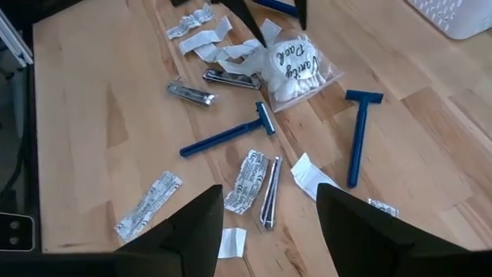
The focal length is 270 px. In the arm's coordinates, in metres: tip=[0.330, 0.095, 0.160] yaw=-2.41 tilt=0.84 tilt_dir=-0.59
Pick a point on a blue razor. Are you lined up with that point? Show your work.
Blue razor: at (246, 127)
Going straight down, the gripper lands at: (305, 240)
Offset right in the picture ≈ -0.057 m
Offset up in the picture ≈ 0.127 m
Picture right, in the arm's axes = (cos(yaw), sin(yaw)) = (cos(-2.41), sin(-2.41)) = (-0.744, -0.668)
Picture up, in the arm's axes = (-sin(yaw), cos(yaw)) = (0.668, -0.744)
Move = offset right × picture right + offset up × picture up = -0.057 × (-0.744, -0.668) + 0.127 × (0.668, -0.744) = (0.127, -0.056) m
Goal = tip + move = (0.330, 0.095) + (0.127, -0.056) = (0.457, 0.039) m
Distance to move = √(0.127² + (-0.056)²) = 0.139 m
Lined up (within 0.02 m)? 0.139 ≥ 0.02, so no
